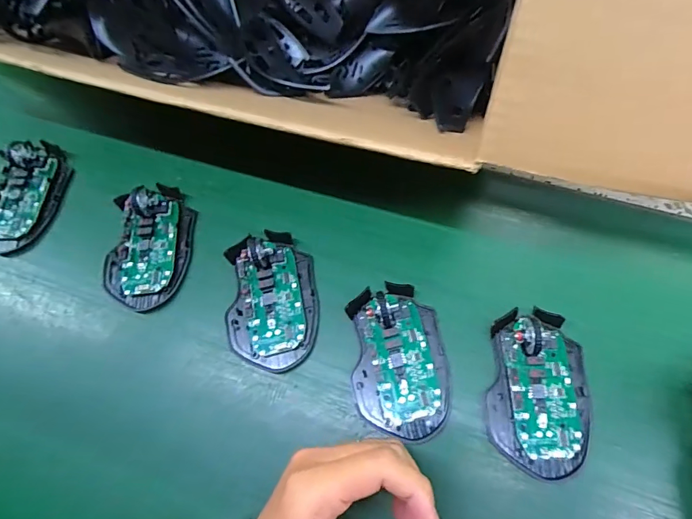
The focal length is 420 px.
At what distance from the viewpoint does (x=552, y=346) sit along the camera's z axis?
300 mm

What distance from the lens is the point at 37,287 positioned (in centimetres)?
39.8

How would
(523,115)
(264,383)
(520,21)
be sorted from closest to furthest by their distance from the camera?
(520,21)
(523,115)
(264,383)

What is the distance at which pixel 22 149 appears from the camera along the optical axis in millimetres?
437

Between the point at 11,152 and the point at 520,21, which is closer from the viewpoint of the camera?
the point at 520,21

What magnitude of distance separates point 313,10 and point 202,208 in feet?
0.652

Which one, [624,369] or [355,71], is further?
[355,71]

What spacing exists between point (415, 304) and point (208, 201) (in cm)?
22.2

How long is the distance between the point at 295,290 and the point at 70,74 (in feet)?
0.727

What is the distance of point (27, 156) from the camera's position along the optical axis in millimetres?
441

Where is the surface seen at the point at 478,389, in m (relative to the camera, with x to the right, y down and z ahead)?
(0.100, 0.098, 0.307)

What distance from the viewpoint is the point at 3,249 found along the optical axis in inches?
16.37

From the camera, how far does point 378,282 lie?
1.140 feet

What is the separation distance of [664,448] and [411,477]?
0.199 m

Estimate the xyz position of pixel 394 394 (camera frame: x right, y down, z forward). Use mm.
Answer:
(37, 100, 309)

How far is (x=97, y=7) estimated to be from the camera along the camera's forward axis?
35.4 centimetres

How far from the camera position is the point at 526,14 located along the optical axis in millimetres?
203

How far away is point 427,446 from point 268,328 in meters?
0.150

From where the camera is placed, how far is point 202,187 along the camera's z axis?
1.403 feet

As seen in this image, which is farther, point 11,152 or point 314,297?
point 11,152

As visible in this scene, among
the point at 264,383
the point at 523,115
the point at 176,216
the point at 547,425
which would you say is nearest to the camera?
the point at 523,115

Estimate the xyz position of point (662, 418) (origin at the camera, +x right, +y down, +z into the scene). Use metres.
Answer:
(0.226, 0.114, 0.277)

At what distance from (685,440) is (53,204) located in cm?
56.8
